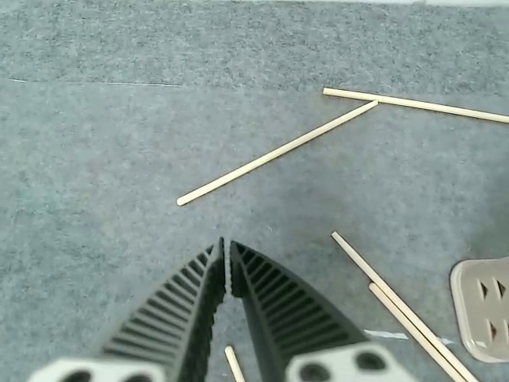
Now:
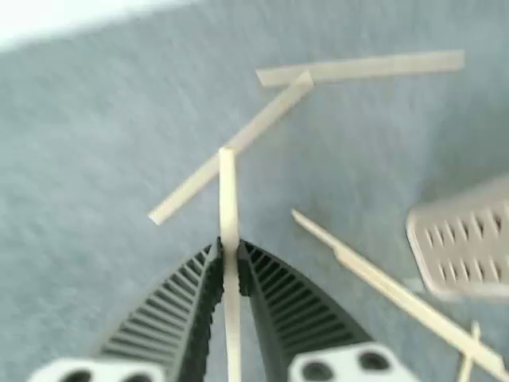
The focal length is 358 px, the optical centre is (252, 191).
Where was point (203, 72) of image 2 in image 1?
[266, 70]
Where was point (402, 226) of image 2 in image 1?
[445, 274]
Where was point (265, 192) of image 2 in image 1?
[305, 203]
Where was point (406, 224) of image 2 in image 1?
[451, 272]
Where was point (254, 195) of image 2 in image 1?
[293, 204]
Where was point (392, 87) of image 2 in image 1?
[455, 129]
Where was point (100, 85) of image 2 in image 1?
[158, 57]
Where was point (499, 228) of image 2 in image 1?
out of view
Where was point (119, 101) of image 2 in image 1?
[174, 77]
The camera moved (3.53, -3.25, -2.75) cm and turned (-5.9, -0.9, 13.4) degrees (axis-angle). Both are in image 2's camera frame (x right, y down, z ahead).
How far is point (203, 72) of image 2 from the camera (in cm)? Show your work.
In image 1: (266, 70)
Lens distortion: small
Without the rotation = (266, 70) rotated by (5.9, 0.9, -13.4) degrees = (238, 27)
Disparity in y = 27 - 72 = -45 px
Pixels from centre = 27 - 191 = -164 px
Depth = (focal length * move down - pixels from centre * move ahead) / disparity = (358 * (-3.25) - (-164) * (-2.75)) / (-45) = (-1163.5 - 451) / (-45) = -1614.5 / (-45) = 35.9 cm
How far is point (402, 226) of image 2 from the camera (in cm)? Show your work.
In image 1: (445, 274)
Lens distortion: small
Without the rotation = (445, 274) rotated by (5.9, 0.9, -13.4) degrees = (460, 190)
Disparity in x = 460 - 402 = 58 px
Pixels from centre = 460 - 252 = 208 px
Depth = (focal length * move right - pixels from centre * move ahead) / disparity = (358 * 3.53 - 208 * (-2.75)) / 58 = (1263.74 - (-572)) / 58 = 1835.74 / 58 = 31.7 cm
